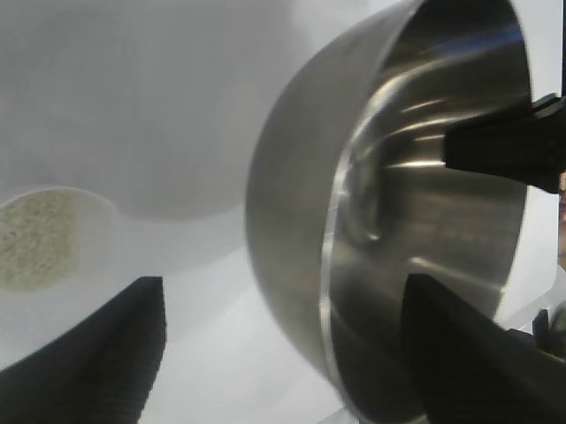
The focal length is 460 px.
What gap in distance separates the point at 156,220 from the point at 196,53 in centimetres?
12.1

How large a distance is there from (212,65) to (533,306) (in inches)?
25.32

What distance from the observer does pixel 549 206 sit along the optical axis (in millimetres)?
711

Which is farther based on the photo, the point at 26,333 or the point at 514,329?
the point at 514,329

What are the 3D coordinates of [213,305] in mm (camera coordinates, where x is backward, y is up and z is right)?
(-356, -82, -58)

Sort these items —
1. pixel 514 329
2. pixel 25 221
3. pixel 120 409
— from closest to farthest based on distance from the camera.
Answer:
1. pixel 120 409
2. pixel 25 221
3. pixel 514 329

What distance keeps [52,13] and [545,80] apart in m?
0.592

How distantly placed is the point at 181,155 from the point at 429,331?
25.3 cm

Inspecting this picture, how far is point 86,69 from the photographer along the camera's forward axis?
280 millimetres

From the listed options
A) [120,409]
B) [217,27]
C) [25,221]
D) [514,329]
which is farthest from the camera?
[514,329]

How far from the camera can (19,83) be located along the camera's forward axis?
259 millimetres

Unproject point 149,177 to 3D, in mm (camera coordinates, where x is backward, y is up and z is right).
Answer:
(-312, 15, -94)

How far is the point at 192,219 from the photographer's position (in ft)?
1.098

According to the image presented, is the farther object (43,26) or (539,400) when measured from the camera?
(43,26)

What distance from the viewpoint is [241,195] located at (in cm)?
35.8

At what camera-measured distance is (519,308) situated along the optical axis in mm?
685

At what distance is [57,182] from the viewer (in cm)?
27.6

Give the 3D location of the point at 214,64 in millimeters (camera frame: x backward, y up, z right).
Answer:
(-334, 99, -54)

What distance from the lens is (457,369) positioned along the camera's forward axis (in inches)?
3.58

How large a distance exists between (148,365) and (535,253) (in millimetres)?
721

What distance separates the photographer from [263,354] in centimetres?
39.5

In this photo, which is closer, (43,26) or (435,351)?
(435,351)

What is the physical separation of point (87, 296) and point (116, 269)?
0.023 m
